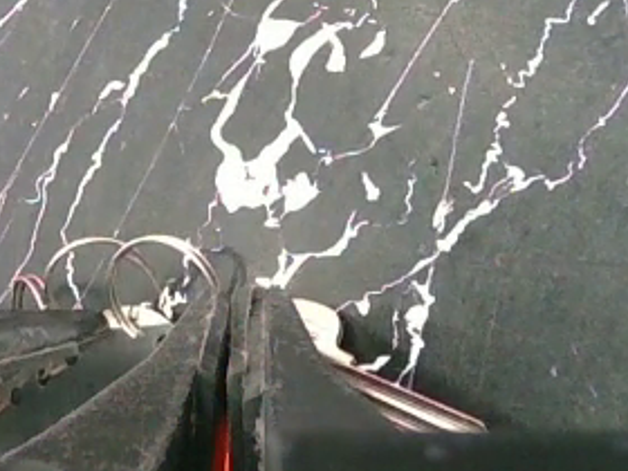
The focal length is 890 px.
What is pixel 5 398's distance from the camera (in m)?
0.20

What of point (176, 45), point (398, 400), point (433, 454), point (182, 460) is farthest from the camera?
point (176, 45)

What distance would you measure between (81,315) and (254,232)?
0.04m

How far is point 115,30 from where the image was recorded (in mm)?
201

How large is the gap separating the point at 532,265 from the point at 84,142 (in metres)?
0.11

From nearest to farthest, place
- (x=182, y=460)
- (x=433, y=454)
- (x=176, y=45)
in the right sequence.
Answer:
(x=433, y=454) → (x=182, y=460) → (x=176, y=45)

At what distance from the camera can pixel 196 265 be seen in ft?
0.58

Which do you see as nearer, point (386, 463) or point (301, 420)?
point (386, 463)

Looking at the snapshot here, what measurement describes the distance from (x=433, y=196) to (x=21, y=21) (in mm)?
130

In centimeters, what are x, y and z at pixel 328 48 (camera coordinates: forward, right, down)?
(16.6, 0.3, -3.6)

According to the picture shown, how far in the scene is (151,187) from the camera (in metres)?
0.19

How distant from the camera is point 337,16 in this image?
167 millimetres

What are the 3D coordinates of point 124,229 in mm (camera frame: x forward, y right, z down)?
(190, -41, -1)

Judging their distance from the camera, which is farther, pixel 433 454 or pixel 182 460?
pixel 182 460

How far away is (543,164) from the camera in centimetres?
14.0

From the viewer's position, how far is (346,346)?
0.15 metres

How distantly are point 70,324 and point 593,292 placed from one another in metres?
0.09

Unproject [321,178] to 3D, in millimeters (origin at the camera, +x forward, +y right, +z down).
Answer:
(163, 1, -11)

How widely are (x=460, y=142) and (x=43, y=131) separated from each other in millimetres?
110

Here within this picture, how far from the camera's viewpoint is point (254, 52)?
0.580ft

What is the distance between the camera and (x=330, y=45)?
16.7 centimetres

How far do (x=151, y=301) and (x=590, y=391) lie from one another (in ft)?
0.30
